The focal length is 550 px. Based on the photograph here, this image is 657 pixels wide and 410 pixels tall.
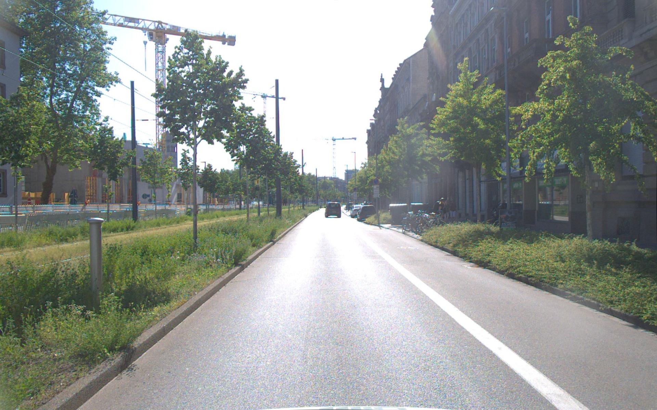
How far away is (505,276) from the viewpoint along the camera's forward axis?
12.7 meters

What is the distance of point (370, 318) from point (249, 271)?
570cm

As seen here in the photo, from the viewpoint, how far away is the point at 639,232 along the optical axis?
62.0ft

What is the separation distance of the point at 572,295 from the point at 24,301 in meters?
8.65

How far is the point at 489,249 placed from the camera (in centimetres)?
1526

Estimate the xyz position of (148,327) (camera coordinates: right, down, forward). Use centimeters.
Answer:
(-184, 119, 549)

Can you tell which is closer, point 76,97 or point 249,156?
point 249,156

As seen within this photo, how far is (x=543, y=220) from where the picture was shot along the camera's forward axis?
2761 cm

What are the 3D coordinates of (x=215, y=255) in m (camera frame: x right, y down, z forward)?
(-2.81, 1.21, 13.07)

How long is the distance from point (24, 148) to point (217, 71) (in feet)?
46.4

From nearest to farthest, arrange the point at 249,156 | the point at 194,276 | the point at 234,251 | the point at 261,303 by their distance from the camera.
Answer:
the point at 261,303 → the point at 194,276 → the point at 234,251 → the point at 249,156

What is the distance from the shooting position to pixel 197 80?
13.3 metres

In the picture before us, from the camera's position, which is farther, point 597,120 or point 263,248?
point 263,248

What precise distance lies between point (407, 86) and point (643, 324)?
220 feet

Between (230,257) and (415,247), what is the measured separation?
1022 centimetres

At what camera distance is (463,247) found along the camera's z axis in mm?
17419

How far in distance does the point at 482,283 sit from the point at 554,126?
4962mm

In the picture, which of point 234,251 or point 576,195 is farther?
point 576,195

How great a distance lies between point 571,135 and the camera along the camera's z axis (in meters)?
13.5

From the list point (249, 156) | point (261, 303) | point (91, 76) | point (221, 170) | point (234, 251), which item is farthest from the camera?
point (221, 170)

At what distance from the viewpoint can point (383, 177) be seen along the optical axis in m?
52.8

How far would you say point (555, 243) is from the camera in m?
13.2

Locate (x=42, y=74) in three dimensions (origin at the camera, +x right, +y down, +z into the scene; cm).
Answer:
(-2671, -1110, 5067)
